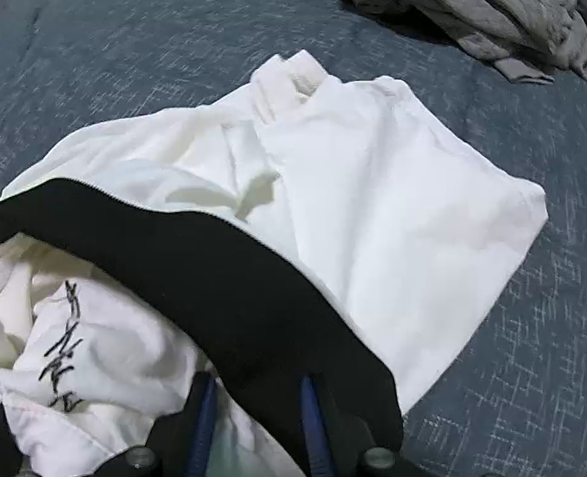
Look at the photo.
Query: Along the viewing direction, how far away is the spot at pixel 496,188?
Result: Close to 8 in.
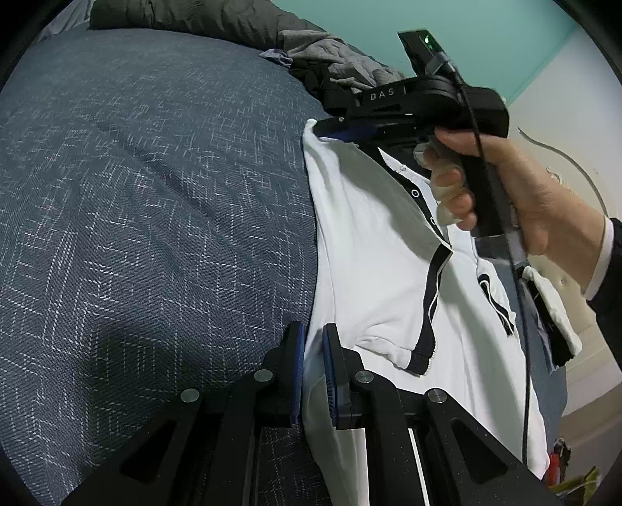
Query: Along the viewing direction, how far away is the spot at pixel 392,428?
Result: Close to 2 in.
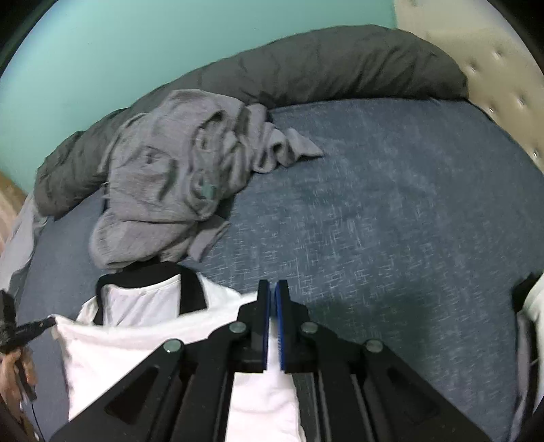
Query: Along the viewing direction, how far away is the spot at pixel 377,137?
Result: Close to 13 in.
